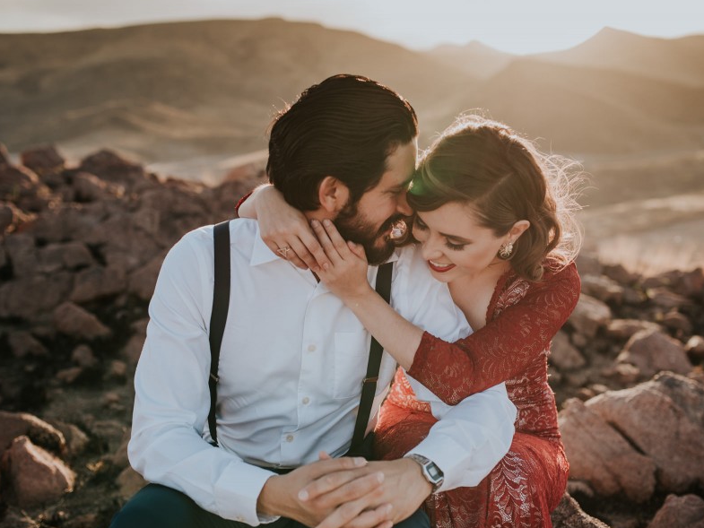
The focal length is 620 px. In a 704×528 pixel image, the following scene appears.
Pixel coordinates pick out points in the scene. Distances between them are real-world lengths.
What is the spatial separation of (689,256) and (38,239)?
32.3 ft

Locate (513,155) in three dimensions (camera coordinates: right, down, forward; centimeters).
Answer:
(69, -46, 261)

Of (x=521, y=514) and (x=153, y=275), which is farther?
(x=153, y=275)

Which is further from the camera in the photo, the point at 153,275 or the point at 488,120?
the point at 153,275

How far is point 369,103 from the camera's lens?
234 centimetres

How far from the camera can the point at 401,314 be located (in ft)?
8.77

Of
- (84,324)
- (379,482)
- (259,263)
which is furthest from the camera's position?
(84,324)

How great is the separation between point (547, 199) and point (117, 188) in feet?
27.0

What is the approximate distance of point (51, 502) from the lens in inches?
147

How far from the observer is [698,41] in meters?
76.0

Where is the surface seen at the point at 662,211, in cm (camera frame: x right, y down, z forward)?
(940, -160, 1822)

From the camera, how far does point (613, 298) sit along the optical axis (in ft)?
23.1

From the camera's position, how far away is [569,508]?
9.40 feet

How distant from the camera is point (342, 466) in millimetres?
2057

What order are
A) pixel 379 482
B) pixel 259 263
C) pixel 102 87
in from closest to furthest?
pixel 379 482 < pixel 259 263 < pixel 102 87

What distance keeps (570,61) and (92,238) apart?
183 ft

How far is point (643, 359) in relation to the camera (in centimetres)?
558

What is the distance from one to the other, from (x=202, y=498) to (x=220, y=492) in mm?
87

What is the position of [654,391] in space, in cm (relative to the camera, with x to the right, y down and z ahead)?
(198, 84, 397)

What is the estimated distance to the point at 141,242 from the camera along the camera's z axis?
6940 millimetres

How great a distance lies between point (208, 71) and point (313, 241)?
196 ft

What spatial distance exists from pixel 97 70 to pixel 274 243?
187 ft

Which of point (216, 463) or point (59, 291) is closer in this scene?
point (216, 463)
